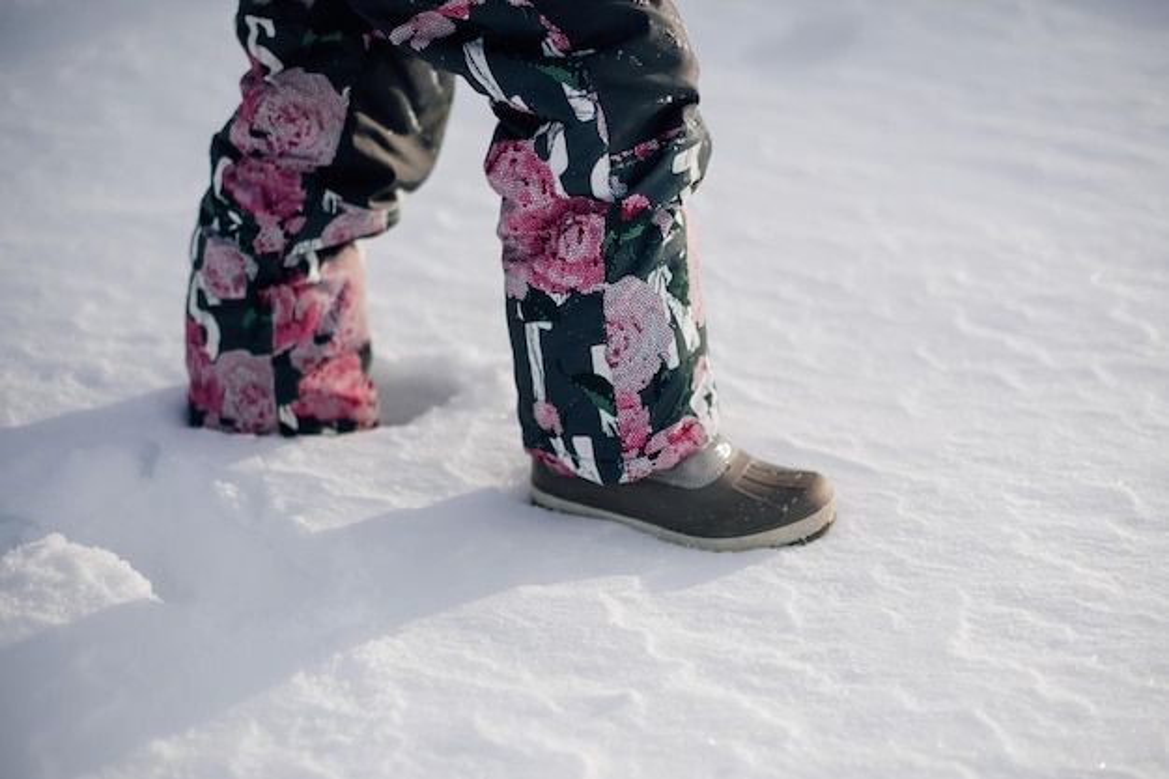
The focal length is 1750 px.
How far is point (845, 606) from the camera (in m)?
1.485
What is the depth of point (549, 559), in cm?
154.8
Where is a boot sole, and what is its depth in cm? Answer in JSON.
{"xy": [701, 542], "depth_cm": 156.2}
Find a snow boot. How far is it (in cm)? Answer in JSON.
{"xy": [701, 499], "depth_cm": 156.2}
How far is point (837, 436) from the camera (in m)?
1.742
